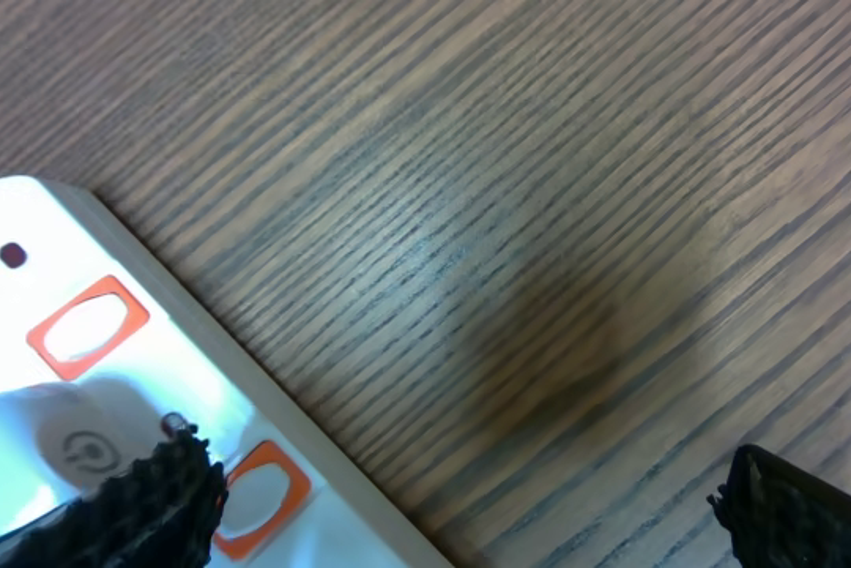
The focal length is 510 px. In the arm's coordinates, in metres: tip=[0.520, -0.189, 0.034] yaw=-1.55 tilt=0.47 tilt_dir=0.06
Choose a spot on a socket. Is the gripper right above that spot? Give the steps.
Socket: pixel (76, 403)
Spot straight below the gripper: (483, 422)
Offset right in the image ≈ -0.077 m
Offset up in the image ≈ 0.011 m
Image right, in the arm's axes = (cos(yaw), sin(yaw)) = (cos(-1.55), sin(-1.55)) = (0.021, -1.000)
Image up, in the arm's axes = (-sin(yaw), cos(yaw)) = (1.000, 0.021)
Move = offset right * image right + offset up * image up = -0.077 * (0.021, -1.000) + 0.011 * (1.000, 0.021) = (0.009, 0.077) m
Goal = tip + move = (0.520, -0.189) + (0.009, 0.077) = (0.529, -0.112) m
Distance to move = sqrt(0.009^2 + 0.077^2) = 0.078 m
Lined up (within 0.02 m)? 0.078 >= 0.02, so no
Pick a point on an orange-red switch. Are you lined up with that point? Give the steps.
Orange-red switch: pixel (259, 483)
Spot straight below the gripper: (483, 422)
Offset right in the image ≈ -0.048 m
Offset up in the image ≈ -0.009 m
Image right, in the arm's axes = (cos(yaw), sin(yaw)) = (cos(-1.55), sin(-1.55)) = (0.021, -1.000)
Image up, in the arm's axes = (-sin(yaw), cos(yaw)) = (1.000, 0.021)
Move = offset right * image right + offset up * image up = -0.048 * (0.021, -1.000) + (-0.009) * (1.000, 0.021) = (-0.010, 0.048) m
Goal = tip + move = (0.520, -0.189) + (-0.010, 0.048) = (0.510, -0.141) m
Distance to move = sqrt((-0.010)^2 + 0.048^2) = 0.049 m
Lined up (within 0.02 m)? 0.049 >= 0.02, so no
